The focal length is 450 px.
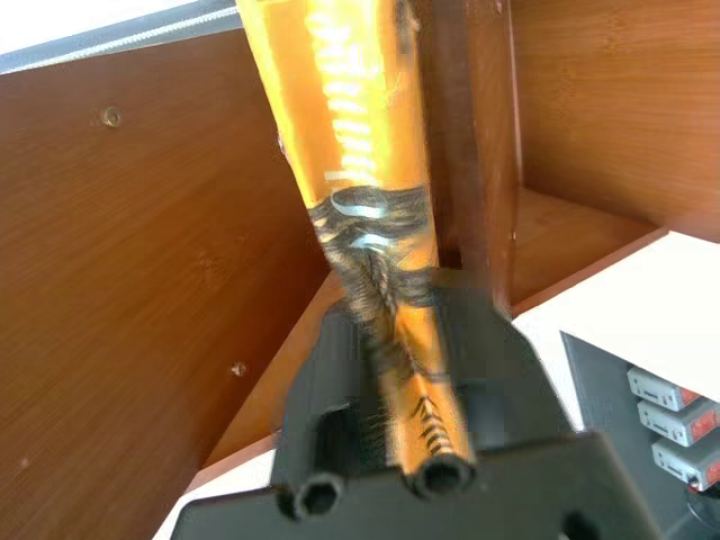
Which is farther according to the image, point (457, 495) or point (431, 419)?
point (431, 419)

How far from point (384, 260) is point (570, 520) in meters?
0.04

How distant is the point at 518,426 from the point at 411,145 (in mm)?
45

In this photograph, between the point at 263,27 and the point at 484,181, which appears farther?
the point at 484,181

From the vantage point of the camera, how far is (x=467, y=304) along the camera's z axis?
0.08m

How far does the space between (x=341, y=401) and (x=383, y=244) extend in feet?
0.09

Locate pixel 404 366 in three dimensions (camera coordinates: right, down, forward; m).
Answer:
(0.009, 0.018, 0.087)

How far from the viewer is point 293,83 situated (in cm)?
6.3

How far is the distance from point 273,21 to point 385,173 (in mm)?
26

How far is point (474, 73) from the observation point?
0.332ft

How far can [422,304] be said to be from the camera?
8.0cm

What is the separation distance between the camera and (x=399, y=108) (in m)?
0.07

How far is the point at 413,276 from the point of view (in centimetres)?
7.8

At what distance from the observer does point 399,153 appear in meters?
0.07

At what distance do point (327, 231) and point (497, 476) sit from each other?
0.147 feet

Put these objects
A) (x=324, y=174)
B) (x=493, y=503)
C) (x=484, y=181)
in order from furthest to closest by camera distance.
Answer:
(x=484, y=181)
(x=324, y=174)
(x=493, y=503)

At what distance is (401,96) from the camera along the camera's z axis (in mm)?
64

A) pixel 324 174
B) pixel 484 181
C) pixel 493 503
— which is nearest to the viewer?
pixel 493 503

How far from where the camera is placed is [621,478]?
0.05 metres

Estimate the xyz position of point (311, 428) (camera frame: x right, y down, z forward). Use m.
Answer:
(-0.007, 0.024, 0.067)

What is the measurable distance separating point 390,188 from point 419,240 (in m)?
0.01

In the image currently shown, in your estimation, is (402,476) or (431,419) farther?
(431,419)

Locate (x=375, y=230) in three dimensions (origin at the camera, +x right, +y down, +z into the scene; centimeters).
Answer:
(0.3, -0.7, 7.4)
